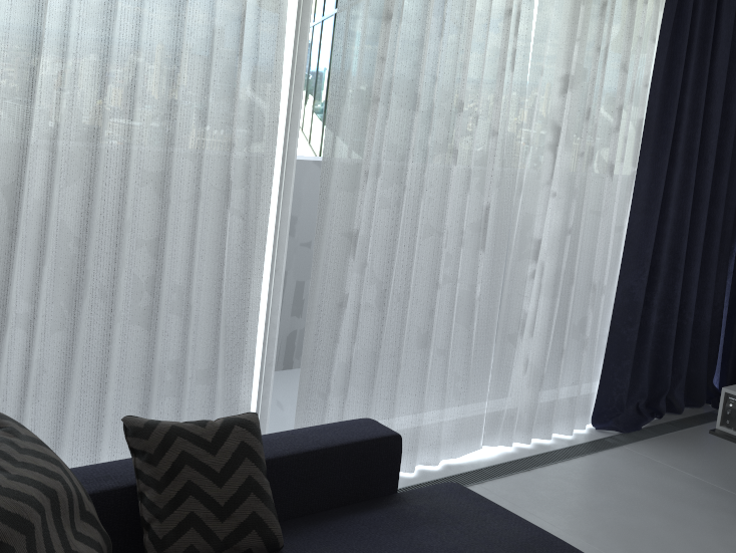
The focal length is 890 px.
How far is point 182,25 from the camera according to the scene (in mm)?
2809

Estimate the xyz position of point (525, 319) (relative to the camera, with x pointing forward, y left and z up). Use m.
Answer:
(4.20, -0.74, -0.20)

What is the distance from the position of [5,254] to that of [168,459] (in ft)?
2.71

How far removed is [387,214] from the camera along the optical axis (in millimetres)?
3564

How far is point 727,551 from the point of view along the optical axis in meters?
3.61

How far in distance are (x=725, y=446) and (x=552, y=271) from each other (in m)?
1.44

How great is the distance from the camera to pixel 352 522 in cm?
273

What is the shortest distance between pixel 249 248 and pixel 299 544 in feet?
3.64

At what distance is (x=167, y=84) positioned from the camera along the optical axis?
9.32ft

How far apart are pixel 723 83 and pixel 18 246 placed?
386 centimetres

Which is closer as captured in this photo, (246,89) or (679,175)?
(246,89)

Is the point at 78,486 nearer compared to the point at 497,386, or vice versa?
the point at 78,486

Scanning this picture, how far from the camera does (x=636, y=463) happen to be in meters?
4.43

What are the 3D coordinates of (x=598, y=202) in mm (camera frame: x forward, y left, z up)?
(4442, -1145, 372)

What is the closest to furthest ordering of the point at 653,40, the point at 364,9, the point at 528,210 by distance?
1. the point at 364,9
2. the point at 528,210
3. the point at 653,40

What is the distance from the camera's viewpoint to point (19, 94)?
2.54 meters

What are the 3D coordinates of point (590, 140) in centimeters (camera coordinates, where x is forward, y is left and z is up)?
(431, -108, 66)

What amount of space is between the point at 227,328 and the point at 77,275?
655mm

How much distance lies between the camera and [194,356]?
321 cm

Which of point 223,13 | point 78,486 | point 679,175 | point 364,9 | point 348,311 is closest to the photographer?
point 78,486

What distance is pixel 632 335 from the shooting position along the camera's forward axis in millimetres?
4821

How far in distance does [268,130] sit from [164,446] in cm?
127

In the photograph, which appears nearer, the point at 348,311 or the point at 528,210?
the point at 348,311
